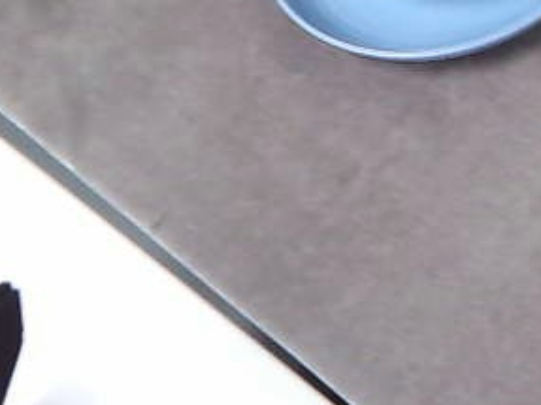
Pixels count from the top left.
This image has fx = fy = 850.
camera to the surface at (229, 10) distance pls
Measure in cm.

Approximately 49.1 cm.

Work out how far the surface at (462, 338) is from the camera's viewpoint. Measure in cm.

About 36.9 cm from the camera.

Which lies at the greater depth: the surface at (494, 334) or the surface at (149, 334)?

Probably the surface at (149, 334).

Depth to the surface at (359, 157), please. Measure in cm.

Maybe 42.1 cm.

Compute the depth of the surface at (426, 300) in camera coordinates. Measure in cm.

About 38.1 cm from the camera.

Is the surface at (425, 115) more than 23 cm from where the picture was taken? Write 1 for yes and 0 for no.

1

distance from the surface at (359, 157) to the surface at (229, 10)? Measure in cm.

Straight line: 13.3 cm.

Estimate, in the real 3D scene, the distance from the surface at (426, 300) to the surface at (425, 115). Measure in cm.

9.3 cm or so.

